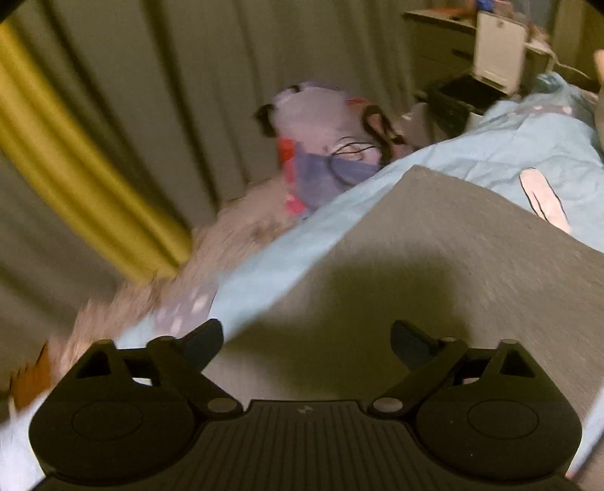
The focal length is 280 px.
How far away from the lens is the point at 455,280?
0.163 m

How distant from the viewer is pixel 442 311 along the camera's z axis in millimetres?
156

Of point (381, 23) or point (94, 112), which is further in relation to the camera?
point (381, 23)

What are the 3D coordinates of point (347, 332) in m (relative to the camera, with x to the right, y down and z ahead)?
(0.028, 0.051, 0.171)

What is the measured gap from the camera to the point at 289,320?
18.9 cm

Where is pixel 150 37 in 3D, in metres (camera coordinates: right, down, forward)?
(-0.403, -0.564, 0.487)

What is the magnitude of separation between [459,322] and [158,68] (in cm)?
83.7

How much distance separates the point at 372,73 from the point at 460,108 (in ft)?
1.447

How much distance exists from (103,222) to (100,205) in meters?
0.060

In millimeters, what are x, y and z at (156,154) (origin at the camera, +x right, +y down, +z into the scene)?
(-445, -296, 731)

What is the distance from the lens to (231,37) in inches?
23.67

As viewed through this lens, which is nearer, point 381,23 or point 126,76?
point 126,76

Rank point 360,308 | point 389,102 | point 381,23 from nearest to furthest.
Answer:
point 360,308 → point 381,23 → point 389,102

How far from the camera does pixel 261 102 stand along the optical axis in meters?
0.790

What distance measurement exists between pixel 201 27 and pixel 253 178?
56.8cm

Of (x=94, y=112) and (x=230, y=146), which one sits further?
(x=230, y=146)

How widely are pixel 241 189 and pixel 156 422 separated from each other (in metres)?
0.988

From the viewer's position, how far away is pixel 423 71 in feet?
2.642

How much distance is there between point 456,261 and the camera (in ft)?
0.555

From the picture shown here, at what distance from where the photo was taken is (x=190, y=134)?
763 mm

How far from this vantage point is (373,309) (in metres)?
0.173

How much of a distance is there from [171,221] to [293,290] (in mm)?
769

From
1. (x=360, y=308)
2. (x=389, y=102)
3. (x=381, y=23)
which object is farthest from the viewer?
(x=389, y=102)
